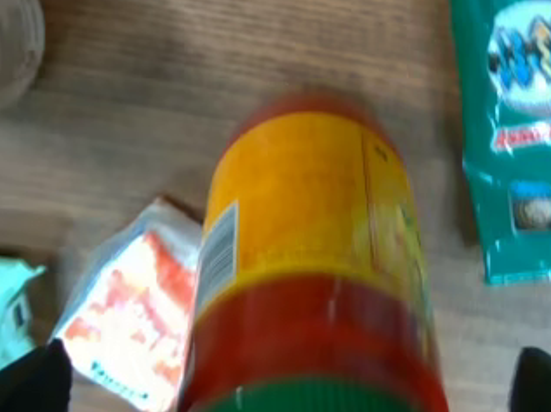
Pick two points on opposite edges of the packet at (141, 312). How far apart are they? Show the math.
True size ≈ 7.4 cm
Edge pixels: (103, 386), (190, 219)
Size in the image = √((190 - 103)² + (386 - 219)²) = 188 px
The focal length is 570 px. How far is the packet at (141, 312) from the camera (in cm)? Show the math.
Depth = focal length · true size / size in the image = 570 · 7.4 / 188 = 22.4 cm
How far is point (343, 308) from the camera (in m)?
0.114
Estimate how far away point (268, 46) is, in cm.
19.8
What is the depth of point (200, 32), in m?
0.197
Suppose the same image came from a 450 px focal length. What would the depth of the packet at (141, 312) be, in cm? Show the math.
Depth = focal length · true size / size in the image = 450 · 7.4 / 188 = 17.7 cm
